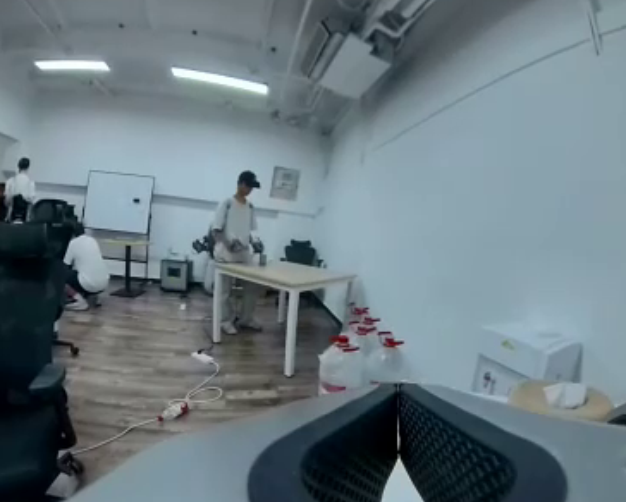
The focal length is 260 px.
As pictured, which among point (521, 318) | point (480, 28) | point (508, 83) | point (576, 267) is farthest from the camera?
point (480, 28)

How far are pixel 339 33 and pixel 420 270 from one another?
7.367 ft

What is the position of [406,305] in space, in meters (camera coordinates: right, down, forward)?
(0.688, 0.417, 1.854)

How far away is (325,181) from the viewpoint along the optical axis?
4599 millimetres

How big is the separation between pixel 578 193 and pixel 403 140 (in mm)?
1684

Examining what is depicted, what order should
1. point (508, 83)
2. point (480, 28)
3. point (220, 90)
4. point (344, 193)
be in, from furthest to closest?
1. point (220, 90)
2. point (344, 193)
3. point (480, 28)
4. point (508, 83)

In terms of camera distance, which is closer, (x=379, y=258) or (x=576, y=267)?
(x=576, y=267)

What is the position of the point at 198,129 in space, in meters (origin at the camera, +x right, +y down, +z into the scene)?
(-2.014, -1.992, 4.352)

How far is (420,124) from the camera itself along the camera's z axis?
1.878 metres

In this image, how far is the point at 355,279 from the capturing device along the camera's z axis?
2.895m

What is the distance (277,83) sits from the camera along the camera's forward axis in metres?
3.705

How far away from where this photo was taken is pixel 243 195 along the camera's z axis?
2781mm

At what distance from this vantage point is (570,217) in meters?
0.697

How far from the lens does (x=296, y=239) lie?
489.5 centimetres

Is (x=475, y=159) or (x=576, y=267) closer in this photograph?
(x=576, y=267)

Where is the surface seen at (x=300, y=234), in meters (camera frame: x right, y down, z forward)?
(-0.238, -0.295, 4.894)

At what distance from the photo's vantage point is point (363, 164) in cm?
300.7

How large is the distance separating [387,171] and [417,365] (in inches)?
69.08

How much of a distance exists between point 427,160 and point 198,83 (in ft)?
13.211

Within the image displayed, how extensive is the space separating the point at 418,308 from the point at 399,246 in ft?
1.843

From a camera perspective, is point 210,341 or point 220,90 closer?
point 210,341

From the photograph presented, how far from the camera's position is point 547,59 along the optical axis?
0.761 metres

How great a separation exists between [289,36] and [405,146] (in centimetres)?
220.4
